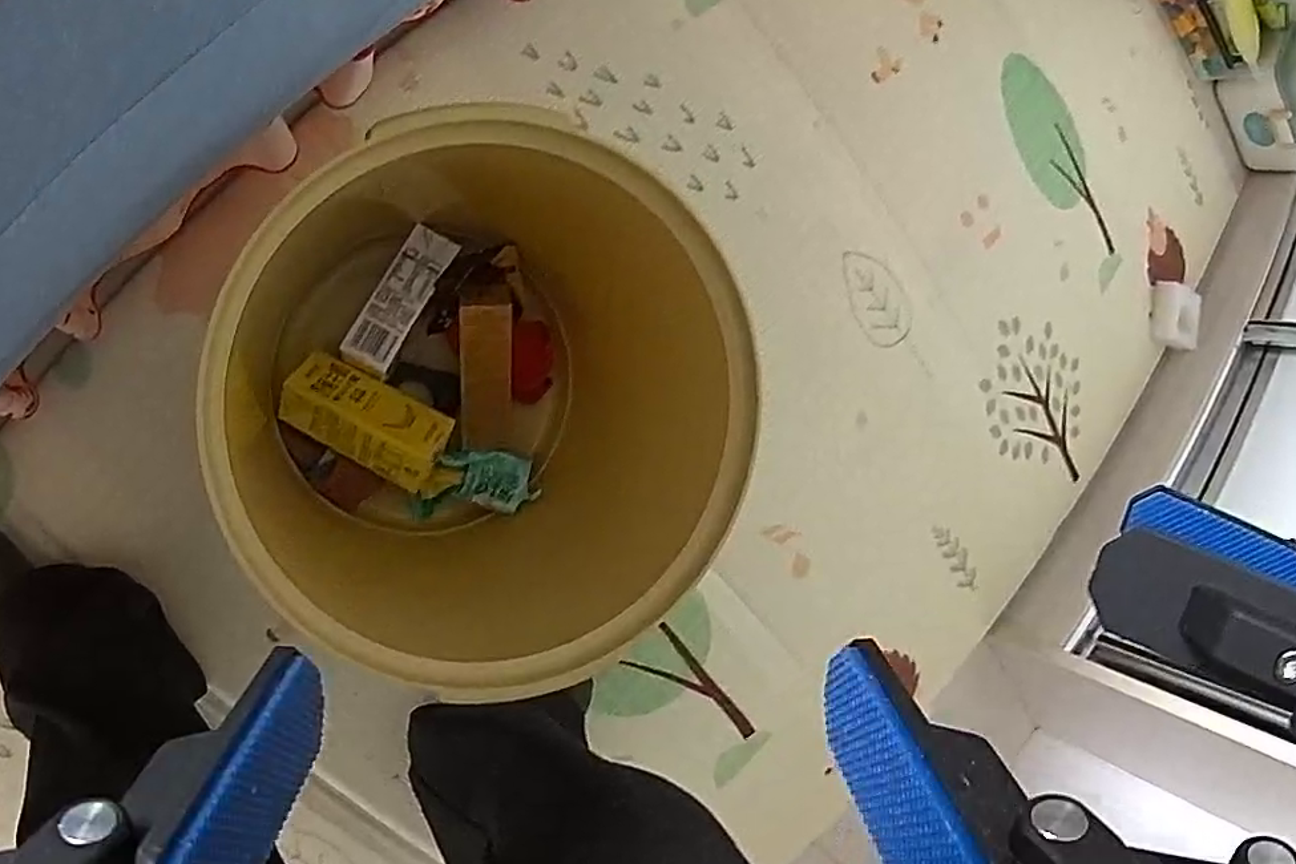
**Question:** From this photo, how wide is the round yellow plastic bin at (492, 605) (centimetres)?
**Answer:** about 28.3 centimetres

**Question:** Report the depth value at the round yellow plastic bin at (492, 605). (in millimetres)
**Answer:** about 493 millimetres

